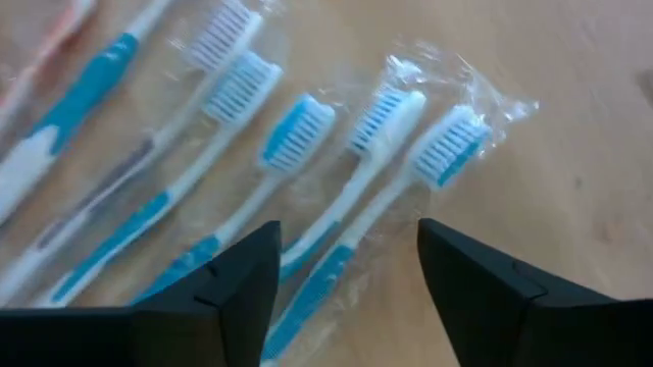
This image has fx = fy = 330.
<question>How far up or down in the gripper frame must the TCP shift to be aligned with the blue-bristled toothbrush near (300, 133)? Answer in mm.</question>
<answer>up by 29</answer>
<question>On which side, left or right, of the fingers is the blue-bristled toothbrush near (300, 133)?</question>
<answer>left</answer>
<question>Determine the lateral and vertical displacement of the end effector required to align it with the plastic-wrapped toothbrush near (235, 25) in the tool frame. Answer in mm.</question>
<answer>left by 47; up by 67</answer>
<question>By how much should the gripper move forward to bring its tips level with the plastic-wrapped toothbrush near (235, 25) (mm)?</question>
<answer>51</answer>
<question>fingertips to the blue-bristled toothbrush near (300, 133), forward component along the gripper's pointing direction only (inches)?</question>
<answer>1.0</answer>
